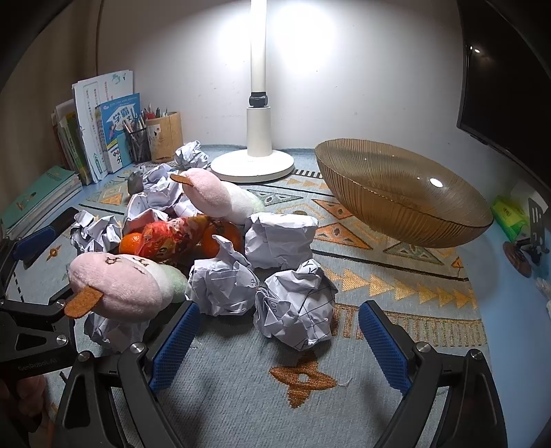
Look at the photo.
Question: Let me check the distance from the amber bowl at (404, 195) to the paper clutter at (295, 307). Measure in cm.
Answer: 30.3 centimeters

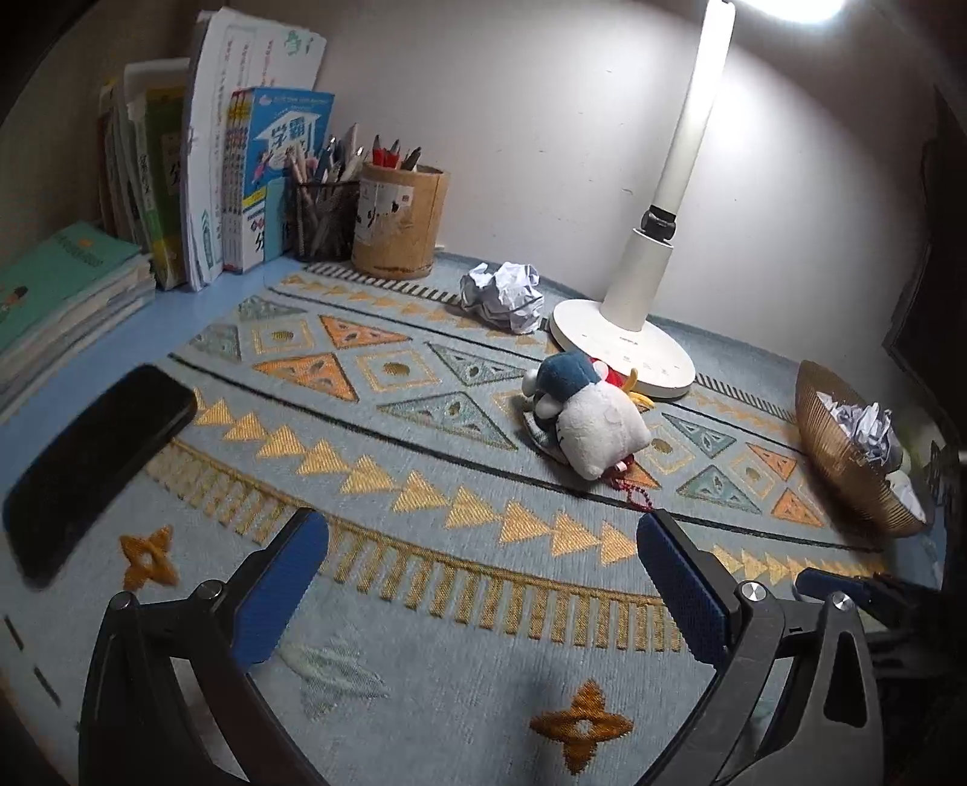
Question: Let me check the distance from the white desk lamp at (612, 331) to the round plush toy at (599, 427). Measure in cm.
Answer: 18.8 centimeters

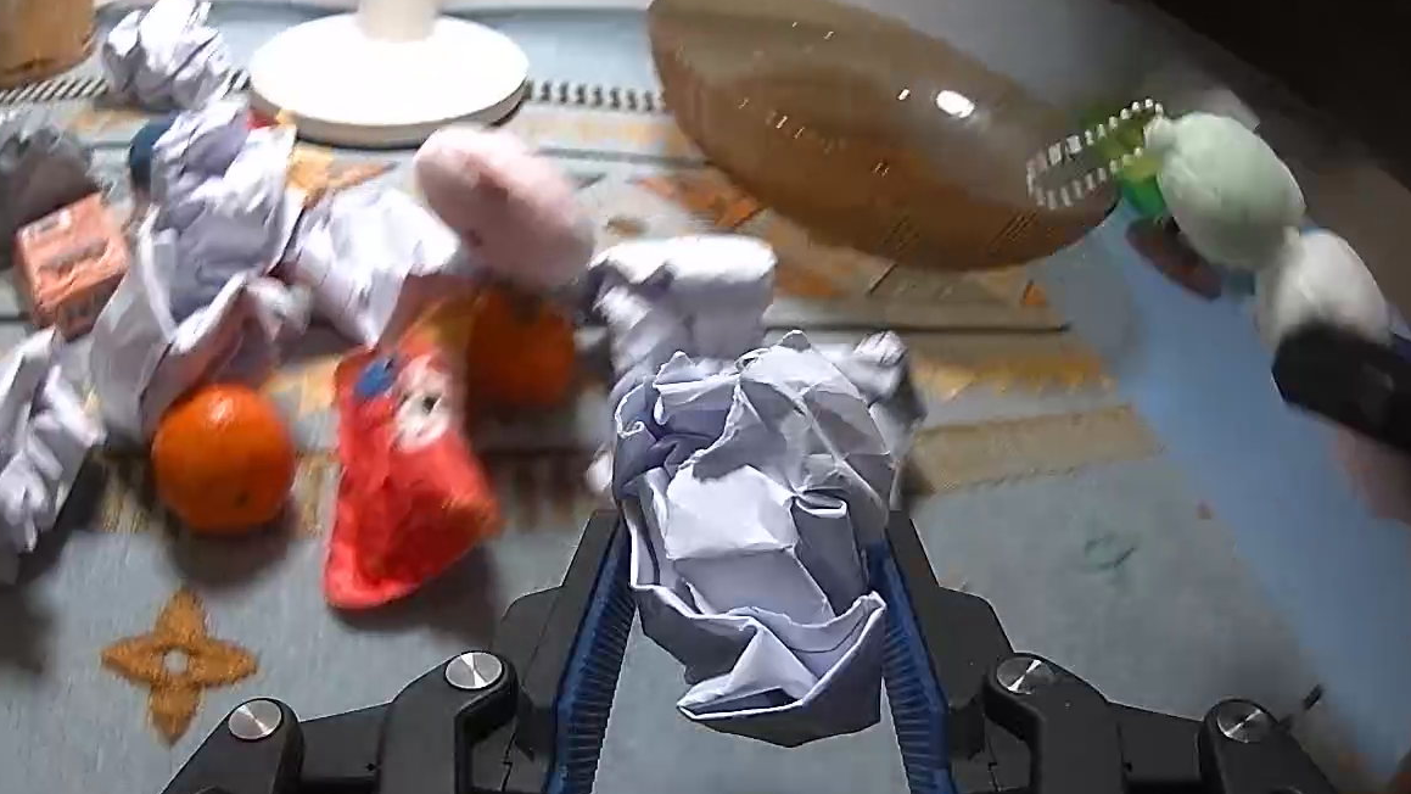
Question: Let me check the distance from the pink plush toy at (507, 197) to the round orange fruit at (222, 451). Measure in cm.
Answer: 9.6 centimeters

